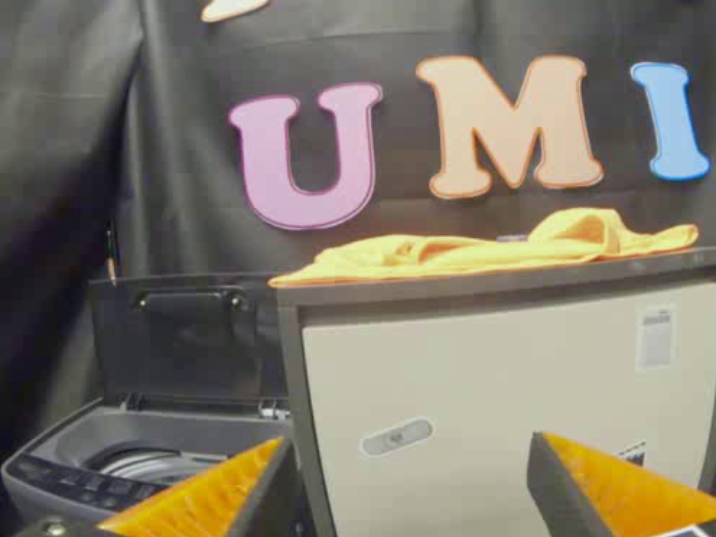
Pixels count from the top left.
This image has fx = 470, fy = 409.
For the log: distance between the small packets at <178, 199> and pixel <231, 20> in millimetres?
I don't see any small packets in this image.
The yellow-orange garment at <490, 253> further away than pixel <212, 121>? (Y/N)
N
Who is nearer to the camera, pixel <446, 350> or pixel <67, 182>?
It's pixel <446, 350>.
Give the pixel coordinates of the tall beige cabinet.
<510, 462>
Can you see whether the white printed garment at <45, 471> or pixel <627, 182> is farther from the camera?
This photo doesn't show any white printed garment.
